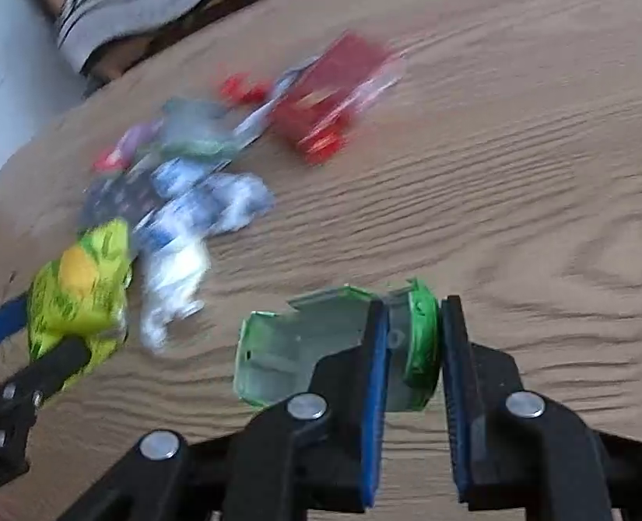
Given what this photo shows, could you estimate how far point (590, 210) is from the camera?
20.9cm

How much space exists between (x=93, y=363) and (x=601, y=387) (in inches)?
9.50

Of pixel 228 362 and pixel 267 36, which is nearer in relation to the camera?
pixel 228 362

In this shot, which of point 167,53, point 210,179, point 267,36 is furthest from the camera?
point 167,53

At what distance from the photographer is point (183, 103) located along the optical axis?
36.7 centimetres

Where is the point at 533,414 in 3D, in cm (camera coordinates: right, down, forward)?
(3.4, 2.7, 7.1)

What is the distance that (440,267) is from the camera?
0.238 metres

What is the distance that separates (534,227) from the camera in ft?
0.728

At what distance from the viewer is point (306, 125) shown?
0.984 ft

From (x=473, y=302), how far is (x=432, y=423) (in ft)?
0.202

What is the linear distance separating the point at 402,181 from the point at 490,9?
0.551 feet

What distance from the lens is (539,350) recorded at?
0.640 ft

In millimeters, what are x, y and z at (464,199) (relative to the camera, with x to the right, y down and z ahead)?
(78, -33, 249)

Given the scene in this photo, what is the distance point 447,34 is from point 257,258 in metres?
0.213

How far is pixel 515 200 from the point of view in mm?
233

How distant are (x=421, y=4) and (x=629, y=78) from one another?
0.193 metres

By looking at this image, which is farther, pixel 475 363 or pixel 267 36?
pixel 267 36

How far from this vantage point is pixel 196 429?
10.46 inches

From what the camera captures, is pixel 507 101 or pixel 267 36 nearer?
pixel 507 101

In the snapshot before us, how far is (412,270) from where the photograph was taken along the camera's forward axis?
0.246 meters

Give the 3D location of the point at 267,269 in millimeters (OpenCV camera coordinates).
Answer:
(-33, 6, 294)

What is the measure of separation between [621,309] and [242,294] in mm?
213

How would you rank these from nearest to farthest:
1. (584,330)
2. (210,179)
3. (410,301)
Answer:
(410,301), (584,330), (210,179)
